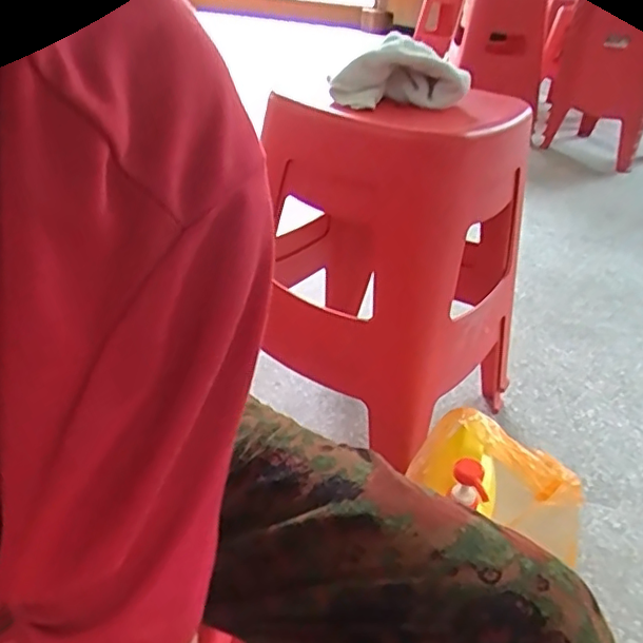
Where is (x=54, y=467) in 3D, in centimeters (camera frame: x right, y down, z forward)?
(-7.6, 4.2, 17.8)

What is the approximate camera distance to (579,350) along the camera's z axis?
48.92 inches

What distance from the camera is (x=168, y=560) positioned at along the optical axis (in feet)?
0.678

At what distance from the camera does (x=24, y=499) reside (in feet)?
0.576

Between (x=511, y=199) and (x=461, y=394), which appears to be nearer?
(x=511, y=199)

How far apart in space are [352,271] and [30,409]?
634 mm

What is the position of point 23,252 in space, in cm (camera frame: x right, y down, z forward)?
(-7.7, -1.8, 16.2)

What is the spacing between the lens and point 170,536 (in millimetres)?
206

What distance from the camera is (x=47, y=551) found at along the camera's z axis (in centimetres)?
18.1

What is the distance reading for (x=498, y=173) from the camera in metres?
0.878

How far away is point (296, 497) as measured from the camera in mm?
372

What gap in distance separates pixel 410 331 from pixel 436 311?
0.040 m

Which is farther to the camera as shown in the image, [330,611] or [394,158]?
[394,158]

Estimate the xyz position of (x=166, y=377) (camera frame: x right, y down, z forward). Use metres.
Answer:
(-0.048, 0.017, 0.192)

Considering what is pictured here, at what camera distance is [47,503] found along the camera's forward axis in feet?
0.585

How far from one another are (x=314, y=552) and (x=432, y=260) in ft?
1.487

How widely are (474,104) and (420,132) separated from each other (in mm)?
175

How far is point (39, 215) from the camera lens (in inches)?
6.35

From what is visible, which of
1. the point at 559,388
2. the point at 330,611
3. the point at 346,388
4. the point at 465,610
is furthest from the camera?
the point at 559,388

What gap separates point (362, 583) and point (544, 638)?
91mm

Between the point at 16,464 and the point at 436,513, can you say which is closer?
the point at 16,464

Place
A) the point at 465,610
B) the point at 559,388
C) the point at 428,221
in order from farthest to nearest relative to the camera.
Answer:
the point at 559,388 > the point at 428,221 > the point at 465,610
